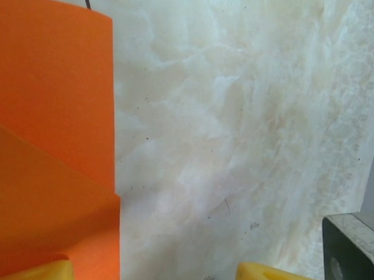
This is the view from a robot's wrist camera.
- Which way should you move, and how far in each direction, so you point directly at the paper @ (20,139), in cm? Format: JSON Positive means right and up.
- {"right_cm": -3.5, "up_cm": 4.7}
